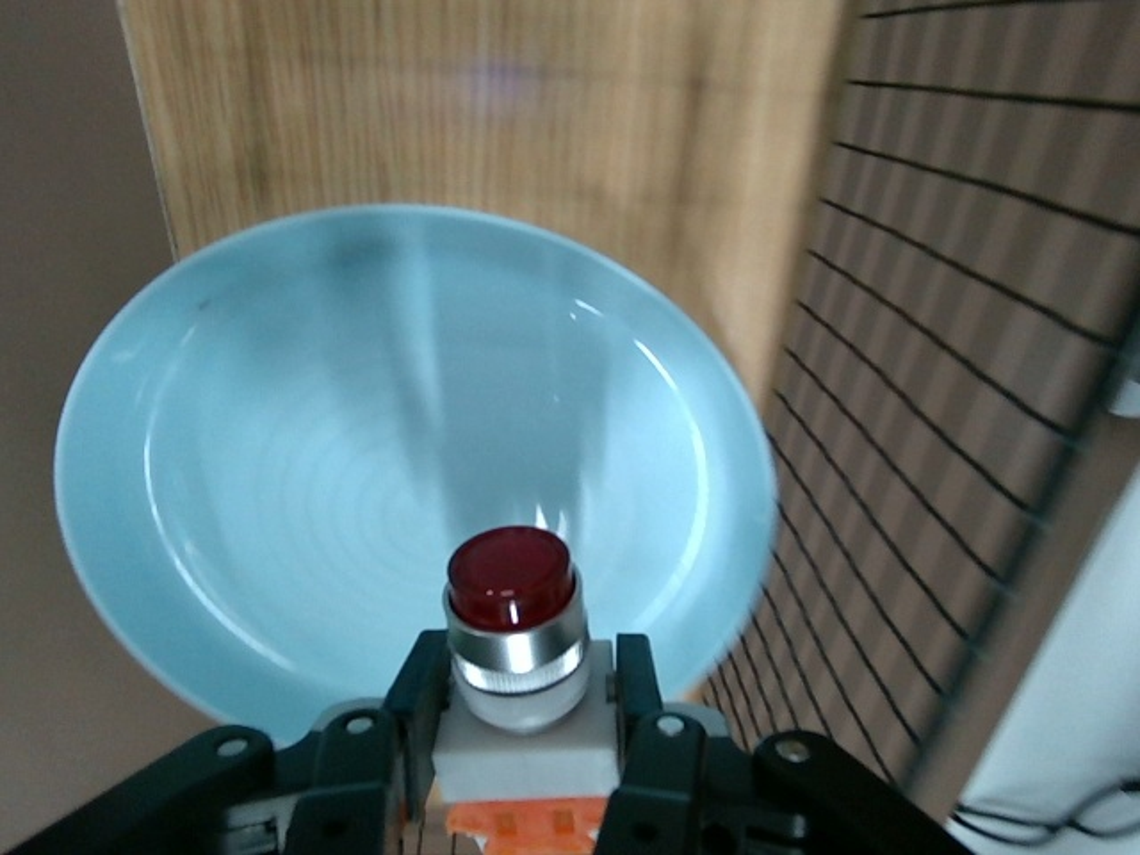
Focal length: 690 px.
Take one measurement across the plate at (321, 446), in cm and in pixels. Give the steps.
Physical size ≈ 17.6 cm
Edges: (58, 506), (760, 422)
Size in the image = √((760 - 58)² + (506 - 422)²) = 707 px
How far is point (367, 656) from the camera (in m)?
0.230
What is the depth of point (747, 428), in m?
0.177
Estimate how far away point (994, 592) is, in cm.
11.4
